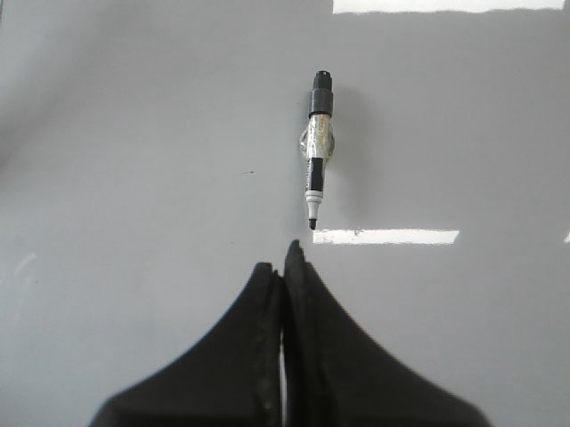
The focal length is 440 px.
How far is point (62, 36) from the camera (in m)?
0.391
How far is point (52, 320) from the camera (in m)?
0.350
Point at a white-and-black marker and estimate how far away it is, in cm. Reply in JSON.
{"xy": [317, 140], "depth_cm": 35.5}
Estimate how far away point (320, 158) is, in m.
0.350
